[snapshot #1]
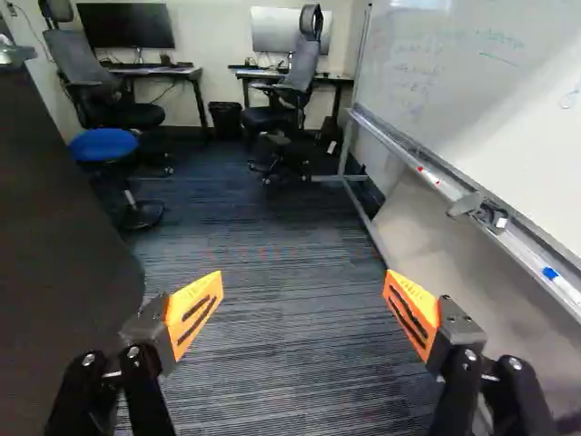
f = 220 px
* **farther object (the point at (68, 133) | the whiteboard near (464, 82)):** The point at (68, 133)
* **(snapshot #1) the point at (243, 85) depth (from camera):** 2503 millimetres
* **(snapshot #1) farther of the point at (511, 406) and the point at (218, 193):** The point at (218, 193)
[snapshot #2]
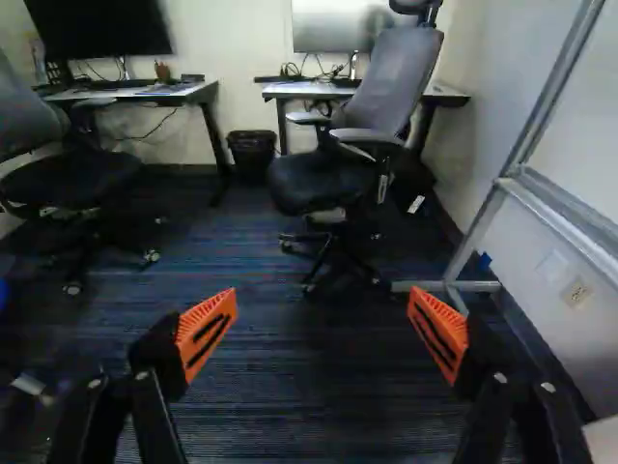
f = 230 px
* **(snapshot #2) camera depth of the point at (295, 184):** 946 millimetres
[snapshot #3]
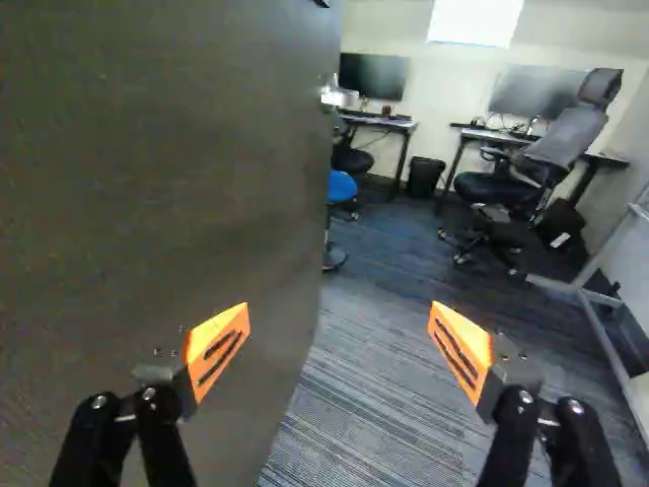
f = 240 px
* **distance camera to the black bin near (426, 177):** 2656 millimetres
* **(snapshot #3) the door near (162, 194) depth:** 220 millimetres
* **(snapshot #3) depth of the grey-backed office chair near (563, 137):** 1434 millimetres
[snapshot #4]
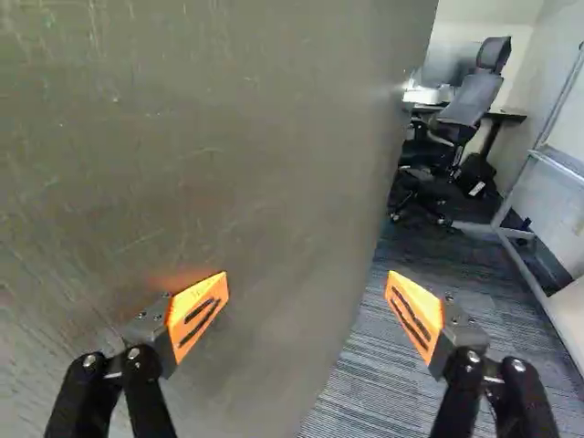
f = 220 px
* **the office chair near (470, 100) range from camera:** 1492 millimetres
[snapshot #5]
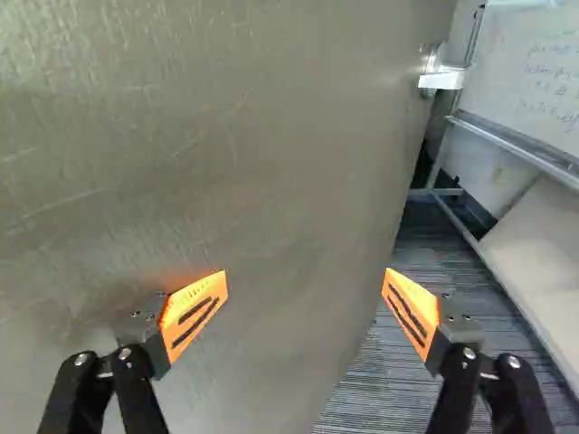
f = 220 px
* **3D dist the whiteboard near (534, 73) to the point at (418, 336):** 1361 millimetres
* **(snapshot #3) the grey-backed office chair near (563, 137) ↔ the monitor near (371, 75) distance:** 1784 millimetres
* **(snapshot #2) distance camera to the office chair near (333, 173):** 1008 millimetres
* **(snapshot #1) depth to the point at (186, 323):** 136 millimetres
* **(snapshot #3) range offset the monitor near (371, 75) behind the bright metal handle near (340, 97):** 1880 millimetres
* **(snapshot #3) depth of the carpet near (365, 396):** 963 millimetres
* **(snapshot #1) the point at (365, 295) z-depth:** 1159 millimetres
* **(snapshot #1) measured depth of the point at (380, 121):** 1213 millimetres
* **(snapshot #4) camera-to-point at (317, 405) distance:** 804 millimetres
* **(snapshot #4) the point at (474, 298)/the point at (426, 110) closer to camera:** The point at (474, 298)
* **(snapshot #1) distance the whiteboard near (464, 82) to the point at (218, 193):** 1684 millimetres
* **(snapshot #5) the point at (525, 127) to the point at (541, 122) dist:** 81 millimetres
